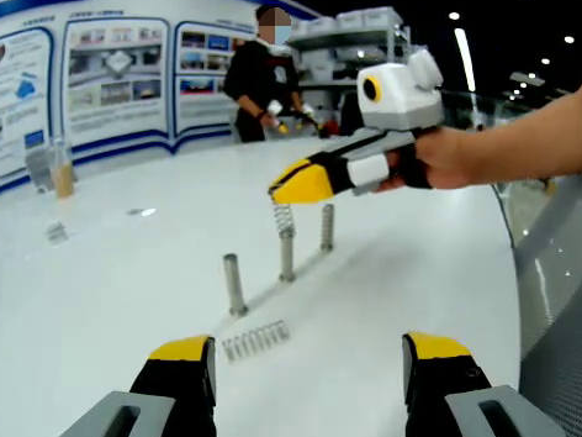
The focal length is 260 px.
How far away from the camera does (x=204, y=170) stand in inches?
29.94

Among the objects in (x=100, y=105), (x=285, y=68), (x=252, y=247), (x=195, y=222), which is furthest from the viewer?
(x=100, y=105)

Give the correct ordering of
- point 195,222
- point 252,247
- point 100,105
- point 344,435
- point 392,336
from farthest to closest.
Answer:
point 100,105 → point 195,222 → point 252,247 → point 392,336 → point 344,435

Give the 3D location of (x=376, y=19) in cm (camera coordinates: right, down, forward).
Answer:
(74.4, -179.1, 175.4)

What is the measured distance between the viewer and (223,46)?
2210 millimetres

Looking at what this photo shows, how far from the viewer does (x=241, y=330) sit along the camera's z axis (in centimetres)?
20.6

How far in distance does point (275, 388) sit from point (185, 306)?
0.12m

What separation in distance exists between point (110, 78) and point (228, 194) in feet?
6.46

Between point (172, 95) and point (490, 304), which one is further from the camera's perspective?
point (172, 95)

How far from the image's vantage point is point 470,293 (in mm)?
228

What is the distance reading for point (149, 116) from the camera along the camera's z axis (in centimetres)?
193.2

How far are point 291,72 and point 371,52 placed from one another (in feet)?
5.29

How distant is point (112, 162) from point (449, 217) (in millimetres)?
2297

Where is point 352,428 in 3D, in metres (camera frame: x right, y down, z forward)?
(0.036, 0.131, 0.120)

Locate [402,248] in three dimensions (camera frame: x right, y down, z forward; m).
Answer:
(0.148, 0.041, 0.326)

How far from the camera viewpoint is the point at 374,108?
0.23 m

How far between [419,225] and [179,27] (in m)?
2.56

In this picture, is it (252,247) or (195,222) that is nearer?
(252,247)

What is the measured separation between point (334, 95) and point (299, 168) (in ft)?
9.81

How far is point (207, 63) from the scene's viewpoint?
2170 mm

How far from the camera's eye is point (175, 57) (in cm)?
189.2

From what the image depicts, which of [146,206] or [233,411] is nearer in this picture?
[233,411]

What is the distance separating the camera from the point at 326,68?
260.6 cm
